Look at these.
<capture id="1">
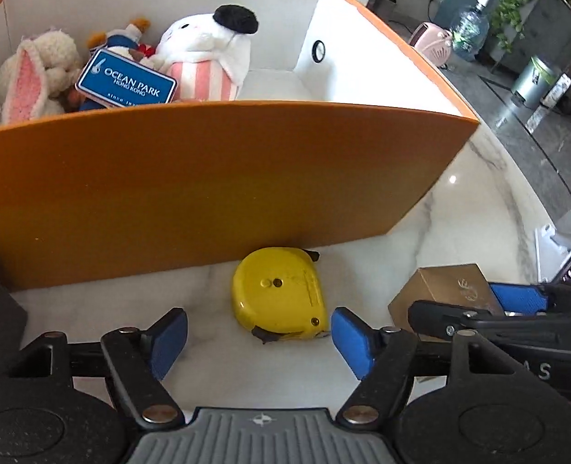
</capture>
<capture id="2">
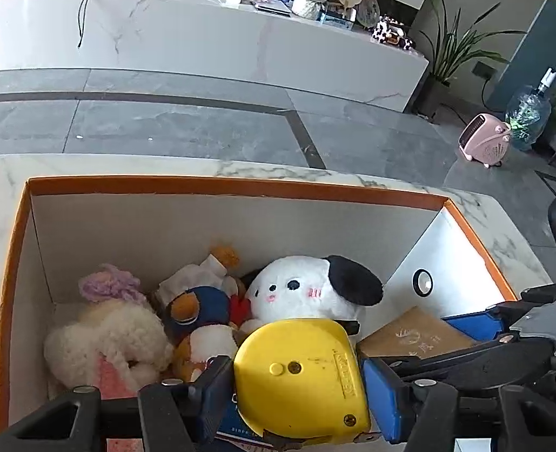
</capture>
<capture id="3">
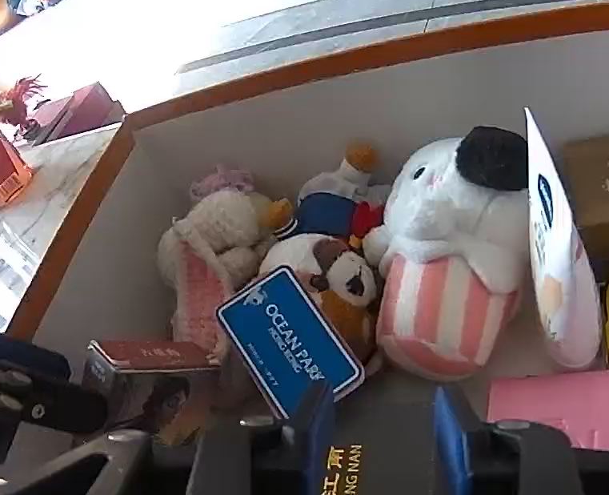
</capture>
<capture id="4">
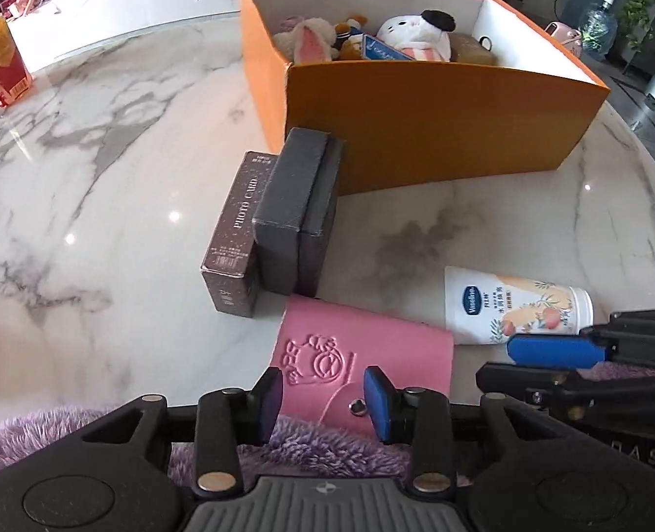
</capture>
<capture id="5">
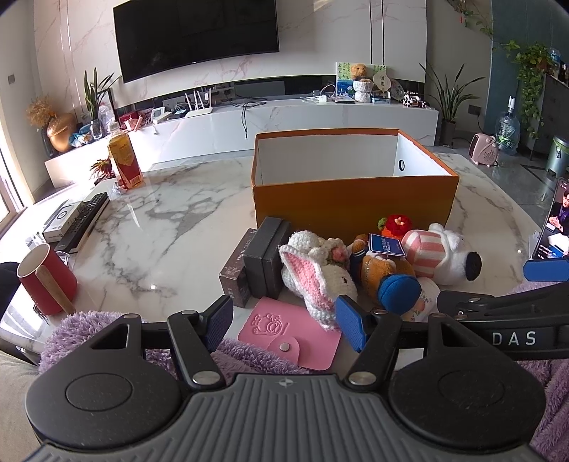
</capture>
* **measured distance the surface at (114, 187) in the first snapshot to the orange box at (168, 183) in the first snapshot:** 0.9 in
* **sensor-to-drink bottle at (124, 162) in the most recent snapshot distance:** 22.4 in
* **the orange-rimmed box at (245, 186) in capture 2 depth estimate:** 9.4 in
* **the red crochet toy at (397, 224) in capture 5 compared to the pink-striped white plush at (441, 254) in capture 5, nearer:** The pink-striped white plush
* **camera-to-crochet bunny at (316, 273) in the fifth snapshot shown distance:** 9.6 in
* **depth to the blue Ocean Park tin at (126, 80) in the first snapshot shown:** 7.1 in
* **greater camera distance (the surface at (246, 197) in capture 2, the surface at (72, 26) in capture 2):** The surface at (72, 26) in capture 2
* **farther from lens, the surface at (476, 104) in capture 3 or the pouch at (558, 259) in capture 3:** The surface at (476, 104) in capture 3
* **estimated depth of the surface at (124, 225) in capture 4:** 9.9 in
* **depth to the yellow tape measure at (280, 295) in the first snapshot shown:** 7.2 in
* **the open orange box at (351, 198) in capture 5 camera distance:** 13.1 in
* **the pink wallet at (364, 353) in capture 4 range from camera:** 7.7 in
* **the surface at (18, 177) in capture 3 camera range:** 24.6 in
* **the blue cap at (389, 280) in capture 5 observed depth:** 9.4 in
